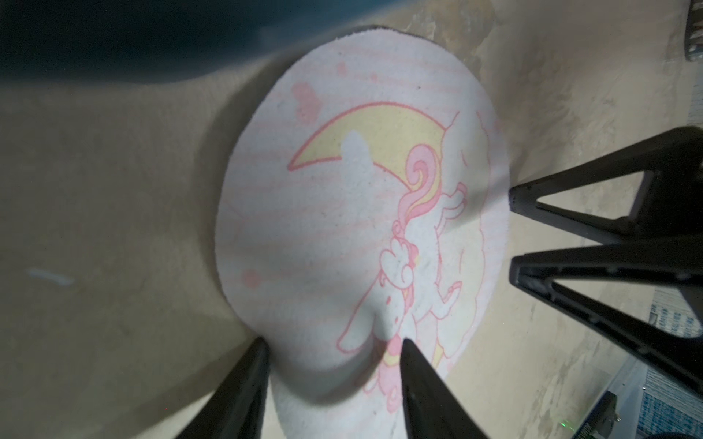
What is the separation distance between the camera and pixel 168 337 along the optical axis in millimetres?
79

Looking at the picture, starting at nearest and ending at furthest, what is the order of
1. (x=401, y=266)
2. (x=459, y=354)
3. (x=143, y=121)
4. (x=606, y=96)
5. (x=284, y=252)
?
1. (x=143, y=121)
2. (x=284, y=252)
3. (x=401, y=266)
4. (x=459, y=354)
5. (x=606, y=96)

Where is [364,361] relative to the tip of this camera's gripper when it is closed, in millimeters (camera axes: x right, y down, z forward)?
(9, 13, 19)

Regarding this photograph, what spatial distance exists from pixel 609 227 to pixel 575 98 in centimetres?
9.3

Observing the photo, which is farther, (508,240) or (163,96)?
(508,240)

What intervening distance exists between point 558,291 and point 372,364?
93 millimetres

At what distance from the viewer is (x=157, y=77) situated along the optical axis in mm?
67

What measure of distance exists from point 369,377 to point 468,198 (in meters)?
0.10

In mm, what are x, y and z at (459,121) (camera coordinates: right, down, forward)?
(56, -42, 120)

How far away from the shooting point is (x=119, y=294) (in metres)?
0.07

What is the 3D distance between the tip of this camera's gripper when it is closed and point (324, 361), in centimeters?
1.4

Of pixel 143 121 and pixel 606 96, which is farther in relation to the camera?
pixel 606 96

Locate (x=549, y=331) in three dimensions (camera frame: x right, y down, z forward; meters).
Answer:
(0.184, 0.099, 0.221)

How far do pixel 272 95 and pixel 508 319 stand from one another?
20.7 cm

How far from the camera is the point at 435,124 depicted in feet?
0.37

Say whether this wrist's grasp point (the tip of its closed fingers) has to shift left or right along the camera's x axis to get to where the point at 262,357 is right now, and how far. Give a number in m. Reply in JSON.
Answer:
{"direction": "left", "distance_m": 0.029}

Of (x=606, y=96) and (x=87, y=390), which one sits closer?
(x=87, y=390)

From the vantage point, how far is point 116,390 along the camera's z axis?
0.07 metres

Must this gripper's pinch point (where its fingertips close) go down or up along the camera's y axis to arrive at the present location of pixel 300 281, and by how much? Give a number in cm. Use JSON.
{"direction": "up", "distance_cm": 2.7}

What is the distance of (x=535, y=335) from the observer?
8.22 inches

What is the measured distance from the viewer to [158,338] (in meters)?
0.08

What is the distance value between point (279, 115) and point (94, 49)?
4.6cm

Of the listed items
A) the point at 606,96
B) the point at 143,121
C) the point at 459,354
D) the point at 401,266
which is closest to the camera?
the point at 143,121

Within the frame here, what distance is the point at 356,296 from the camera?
4.16 inches

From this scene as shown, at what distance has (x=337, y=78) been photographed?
0.291 feet

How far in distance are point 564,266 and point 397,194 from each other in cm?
8.0

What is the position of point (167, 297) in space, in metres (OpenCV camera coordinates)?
(-0.055, 0.024, 0.077)
